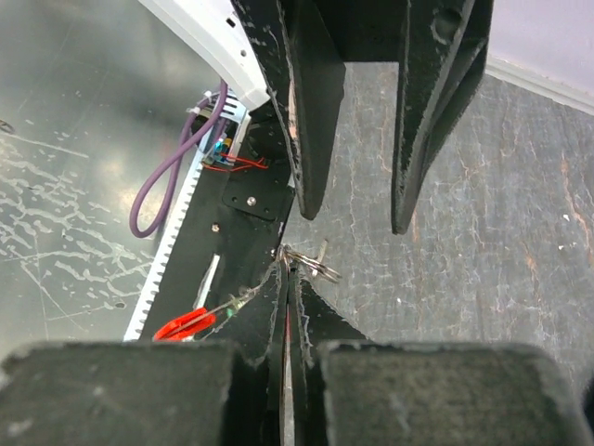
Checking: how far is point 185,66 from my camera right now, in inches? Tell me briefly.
It's roughly 20.1 in from the lens.
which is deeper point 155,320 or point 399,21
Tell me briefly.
Point 155,320, I'd say.
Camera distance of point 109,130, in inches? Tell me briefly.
I'd say 18.6 in.
